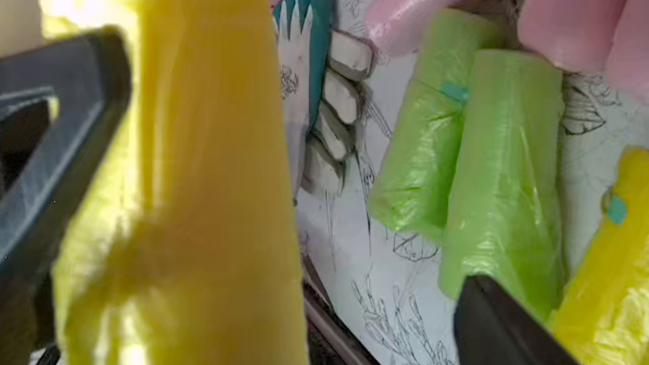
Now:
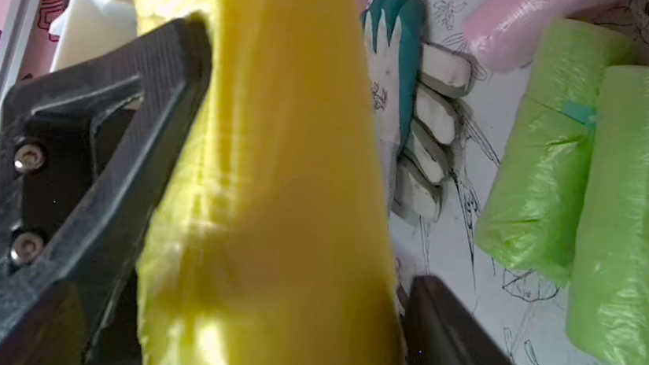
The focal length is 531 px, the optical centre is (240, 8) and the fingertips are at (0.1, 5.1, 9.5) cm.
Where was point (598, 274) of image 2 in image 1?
[463, 231]
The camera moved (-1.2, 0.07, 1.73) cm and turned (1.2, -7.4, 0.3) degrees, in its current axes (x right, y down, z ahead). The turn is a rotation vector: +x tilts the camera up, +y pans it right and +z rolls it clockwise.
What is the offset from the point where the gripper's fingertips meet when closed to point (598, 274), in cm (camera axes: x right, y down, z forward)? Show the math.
Match in image 1: (463, 231)
Lens distortion: small
Corrected for the turn = (463, 231) rotated by (-1.2, 7.4, -0.3) degrees = (553, 258)
Parallax in x = 553 − 598 = -45 px
Pixels from centre = 553 − 240 = 313 px
Depth = (focal length × move right − pixels from centre × move ahead) / parallax = (531 × (-1.2) − 313 × 1.73) / (-45) = (-637.2 − 541.49) / (-45) = -1178.69 / (-45) = 26.2 cm
Right of the camera ≈ 17.7 cm
Down from the camera ≈ 12.3 cm
Offset = (right, down, depth) − fingertips = (17.7, 12.3, 26.2) − (0.1, 5.1, 9.5) = (17.6, 7.2, 16.7) cm
Between the fingers? no
